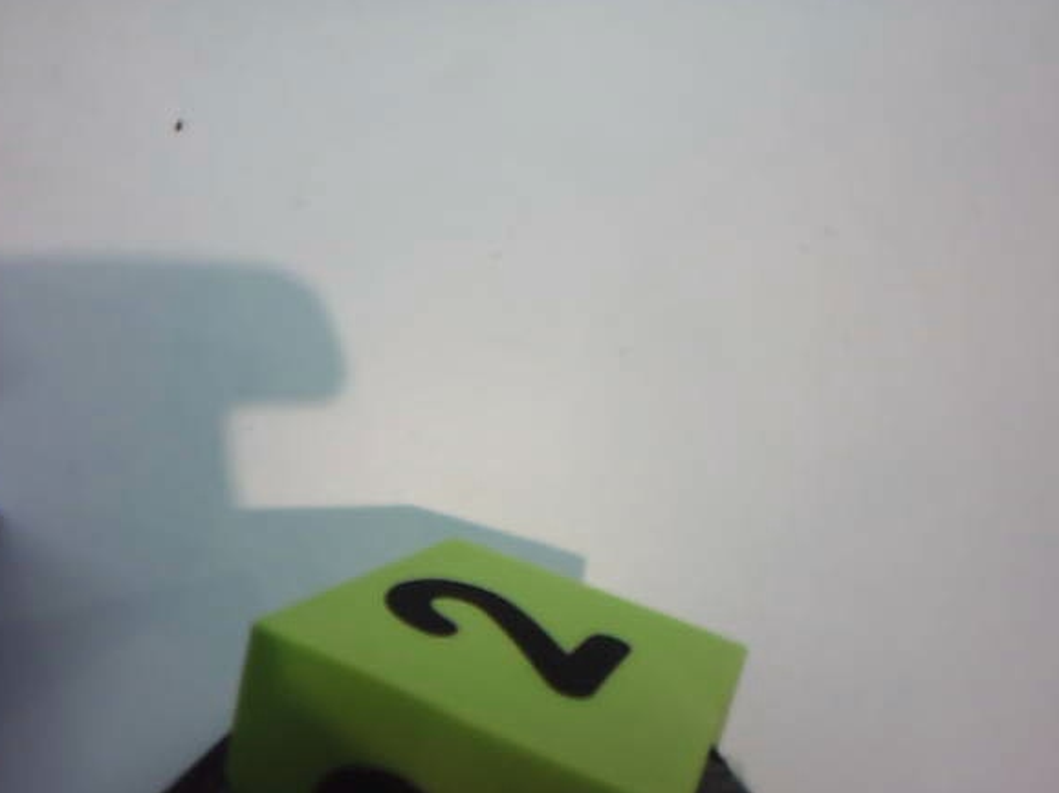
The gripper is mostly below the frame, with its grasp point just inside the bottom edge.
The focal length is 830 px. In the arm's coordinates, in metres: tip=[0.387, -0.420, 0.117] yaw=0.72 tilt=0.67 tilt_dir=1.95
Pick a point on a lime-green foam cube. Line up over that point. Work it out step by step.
Lime-green foam cube: at (464, 709)
Spot straight below the gripper: (465, 765)
Offset right in the picture ≈ -0.003 m
Offset up in the picture ≈ 0.010 m
Picture right, in the arm's axes = (cos(yaw), sin(yaw)) = (cos(0.72), sin(0.72)) = (0.752, 0.659)
Picture up, in the arm's axes = (-sin(yaw), cos(yaw)) = (-0.659, 0.752)
Move = offset right × picture right + offset up × picture up = -0.003 × (0.752, 0.659) + 0.010 × (-0.659, 0.752) = (-0.009, 0.006) m
Goal = tip + move = (0.387, -0.420) + (-0.009, 0.006) = (0.378, -0.414) m
Length of the move = √((-0.009)² + 0.006²) = 0.011 m
Lined up before moving (within 0.02 m)? 0.011 < 0.02, so yes
